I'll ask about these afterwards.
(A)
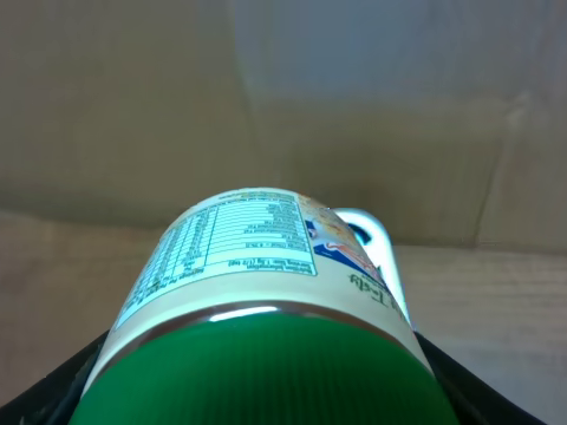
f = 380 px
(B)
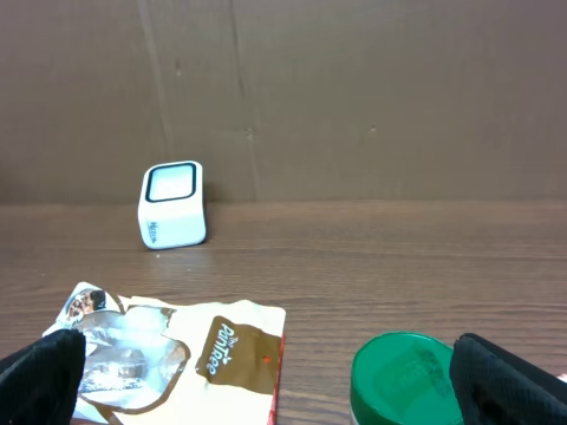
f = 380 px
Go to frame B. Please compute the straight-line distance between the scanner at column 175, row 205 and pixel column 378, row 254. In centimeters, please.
27.2
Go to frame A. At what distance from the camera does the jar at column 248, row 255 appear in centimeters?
7.7
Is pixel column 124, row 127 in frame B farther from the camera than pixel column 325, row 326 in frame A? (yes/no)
yes
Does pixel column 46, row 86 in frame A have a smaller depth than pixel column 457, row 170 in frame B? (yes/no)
yes
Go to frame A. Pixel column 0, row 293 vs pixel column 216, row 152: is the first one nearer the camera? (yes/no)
no
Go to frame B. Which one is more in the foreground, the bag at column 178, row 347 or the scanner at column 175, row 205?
bag
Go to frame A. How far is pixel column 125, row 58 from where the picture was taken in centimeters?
22.2
